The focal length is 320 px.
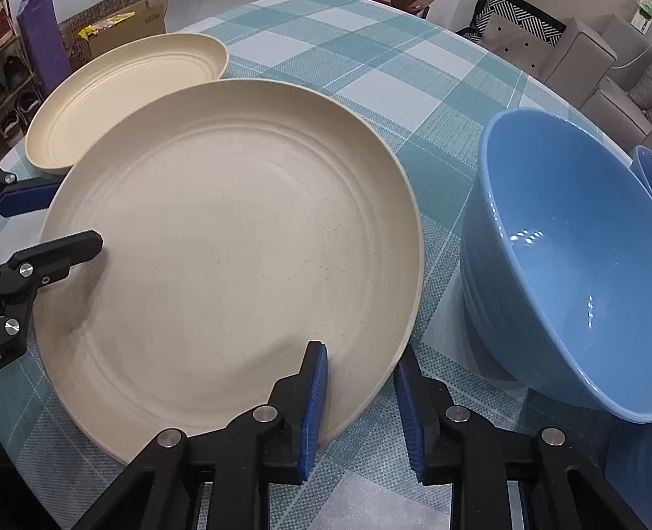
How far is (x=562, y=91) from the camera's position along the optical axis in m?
0.882

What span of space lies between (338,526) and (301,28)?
1.498ft

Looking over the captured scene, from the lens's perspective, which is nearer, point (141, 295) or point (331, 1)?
point (141, 295)

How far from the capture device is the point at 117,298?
0.460 ft

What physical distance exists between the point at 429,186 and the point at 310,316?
0.129 metres

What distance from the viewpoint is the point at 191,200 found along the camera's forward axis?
0.163m

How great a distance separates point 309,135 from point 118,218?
0.390 ft

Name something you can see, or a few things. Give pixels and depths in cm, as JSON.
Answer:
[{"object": "big blue bowl", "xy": [576, 269], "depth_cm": 16.6}, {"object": "large cream plate", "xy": [238, 254], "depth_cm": 15.7}, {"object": "smaller cream plate", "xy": [124, 87], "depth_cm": 22.6}]

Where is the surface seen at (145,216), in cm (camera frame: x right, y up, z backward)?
(-10.2, 2.7, -15.7)

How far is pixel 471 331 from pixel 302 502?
127 mm

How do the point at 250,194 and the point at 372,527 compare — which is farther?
the point at 250,194

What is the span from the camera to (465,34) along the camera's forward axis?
1377 millimetres

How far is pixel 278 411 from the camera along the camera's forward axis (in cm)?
7.7

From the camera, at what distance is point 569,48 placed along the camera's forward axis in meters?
0.721

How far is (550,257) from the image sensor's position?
17.2cm

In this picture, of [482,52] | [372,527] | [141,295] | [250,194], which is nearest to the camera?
[372,527]

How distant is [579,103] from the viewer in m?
0.854

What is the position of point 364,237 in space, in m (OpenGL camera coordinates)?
(0.018, 0.013, -0.149)
